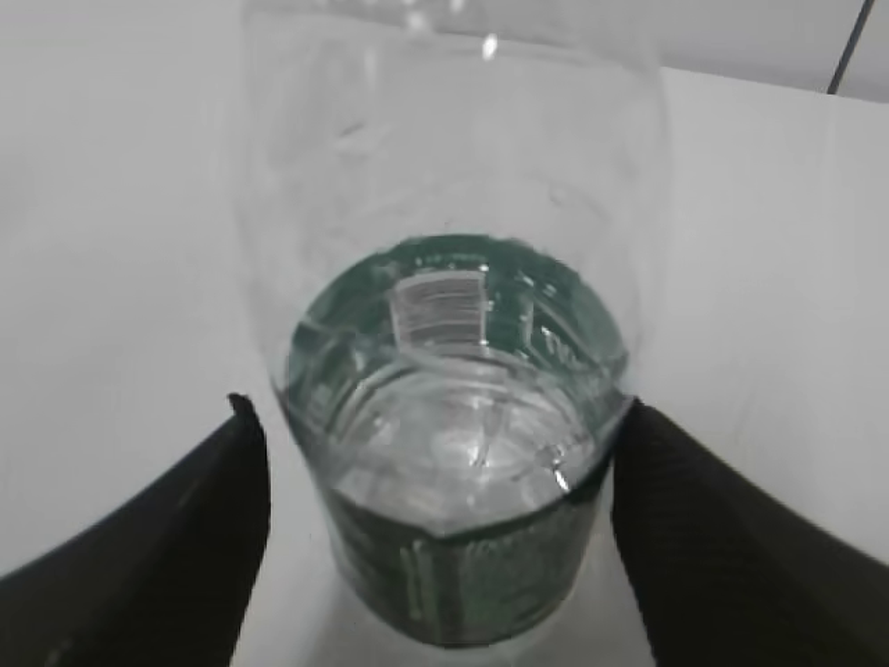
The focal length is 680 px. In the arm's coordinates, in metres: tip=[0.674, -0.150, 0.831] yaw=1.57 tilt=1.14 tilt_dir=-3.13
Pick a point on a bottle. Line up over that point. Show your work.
Bottle: at (452, 181)
Going straight down, the gripper lands at: (442, 576)
Gap right in the picture ~ 0.006 m
Gap up in the picture ~ 0.170 m
Picture right, in the arm's axes = (cos(yaw), sin(yaw)) = (cos(1.57), sin(1.57)) = (0.001, 1.000)
Picture up, in the arm's axes = (-sin(yaw), cos(yaw)) = (-1.000, 0.001)
Move = gap right * picture right + gap up * picture up = 0.006 * (0.001, 1.000) + 0.170 * (-1.000, 0.001) = (-0.170, 0.006) m
Goal = tip + move = (0.674, -0.150) + (-0.170, 0.006) = (0.504, -0.144) m
Length of the move = sqrt((-0.170)**2 + 0.006**2) = 0.170 m
Lined up already (within 0.02 m)? 0.170 >= 0.02, so no
